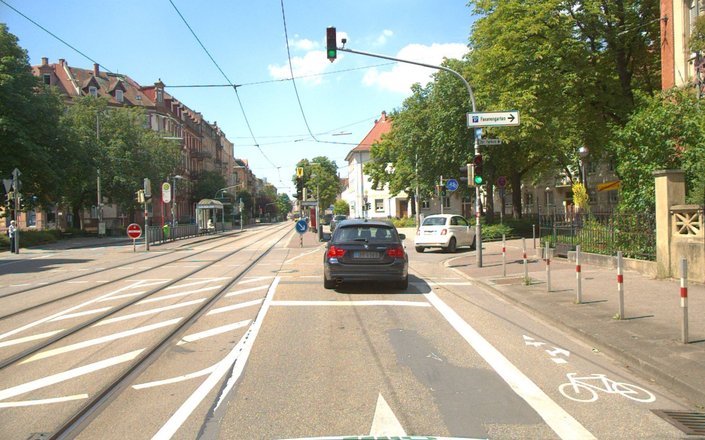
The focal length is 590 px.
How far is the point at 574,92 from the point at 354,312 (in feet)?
62.3

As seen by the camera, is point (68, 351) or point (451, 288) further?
point (451, 288)

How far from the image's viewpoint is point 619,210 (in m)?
14.1

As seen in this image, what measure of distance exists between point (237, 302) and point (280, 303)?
777 mm

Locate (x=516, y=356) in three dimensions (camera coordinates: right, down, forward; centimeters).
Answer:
(174, 148, 655)

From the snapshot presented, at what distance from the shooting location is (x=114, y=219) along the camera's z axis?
76.5 m

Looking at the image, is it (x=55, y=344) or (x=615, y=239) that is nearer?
(x=55, y=344)

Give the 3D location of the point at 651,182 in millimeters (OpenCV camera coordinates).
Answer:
(6331, -703, 12793)

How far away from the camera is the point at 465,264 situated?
1758 cm

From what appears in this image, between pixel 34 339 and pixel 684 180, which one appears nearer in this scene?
pixel 34 339

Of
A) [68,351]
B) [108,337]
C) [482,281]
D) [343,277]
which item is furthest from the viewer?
[482,281]

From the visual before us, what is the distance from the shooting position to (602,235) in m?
15.5

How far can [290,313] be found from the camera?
9.25 m

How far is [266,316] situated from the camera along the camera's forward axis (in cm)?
898

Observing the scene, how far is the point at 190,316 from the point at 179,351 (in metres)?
2.26

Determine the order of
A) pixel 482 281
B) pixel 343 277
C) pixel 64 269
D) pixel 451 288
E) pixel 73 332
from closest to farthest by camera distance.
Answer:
pixel 73 332 < pixel 343 277 < pixel 451 288 < pixel 482 281 < pixel 64 269

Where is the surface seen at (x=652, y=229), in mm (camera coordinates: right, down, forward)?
(6302, 268, 12708)

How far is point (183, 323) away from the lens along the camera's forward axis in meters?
8.37

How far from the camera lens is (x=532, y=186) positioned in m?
71.5

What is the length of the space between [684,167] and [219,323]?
9.51 meters

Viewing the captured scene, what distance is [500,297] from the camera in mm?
11344

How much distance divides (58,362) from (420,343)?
4.00 meters

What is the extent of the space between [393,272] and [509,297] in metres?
2.21
